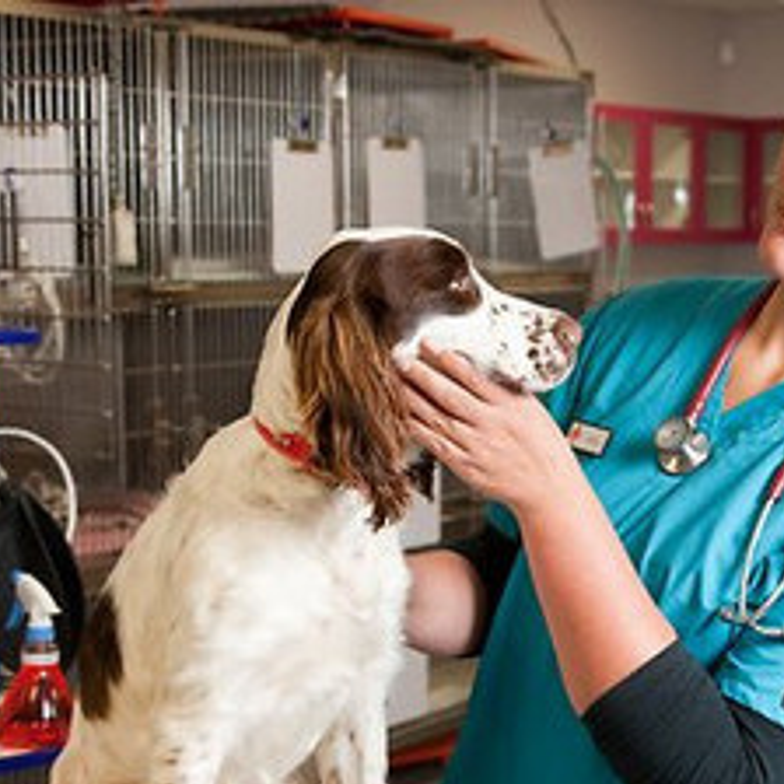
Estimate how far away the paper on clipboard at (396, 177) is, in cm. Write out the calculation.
Edges: (396, 138), (396, 226)
True size ≈ 22.1 cm
Size in pixels = 226 - 138 = 88 px
Focal length ≈ 1820 px
Depth = focal length * true size / size in pixels = 1820 * 22.1 / 88 = 457.1 cm
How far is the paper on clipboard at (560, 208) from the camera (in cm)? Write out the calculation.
Edges: (557, 144), (571, 257)
True size ≈ 33.6 cm
Size in pixels = sqrt((571 - 557)^2 + (257 - 144)^2) = 114 px
Depth = focal length * true size / size in pixels = 1820 * 33.6 / 114 = 536.4 cm
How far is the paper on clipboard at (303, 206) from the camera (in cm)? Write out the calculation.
Edges: (302, 141), (302, 271)
True size ≈ 31.0 cm
Size in pixels = 271 - 141 = 130 px
Depth = focal length * true size / size in pixels = 1820 * 31.0 / 130 = 434.0 cm
